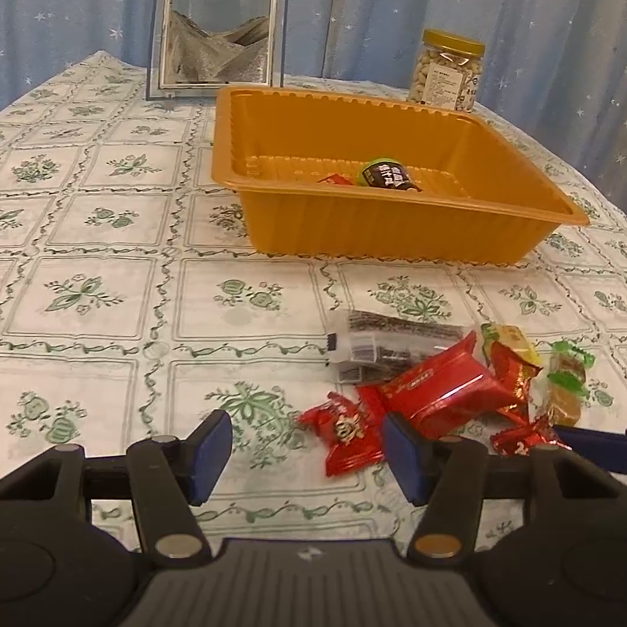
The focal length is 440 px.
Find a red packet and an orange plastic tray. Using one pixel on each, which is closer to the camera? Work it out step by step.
Red packet: pixel (344, 427), depth ≈ 18.5 cm
Orange plastic tray: pixel (483, 205), depth ≈ 26.1 cm
Comparison: 18.5 < 26.1
Closer to the camera: red packet
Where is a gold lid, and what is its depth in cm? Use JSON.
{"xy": [460, 44], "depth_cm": 51.1}
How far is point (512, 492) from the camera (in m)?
0.084
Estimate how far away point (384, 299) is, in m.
0.275
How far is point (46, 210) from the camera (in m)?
0.297
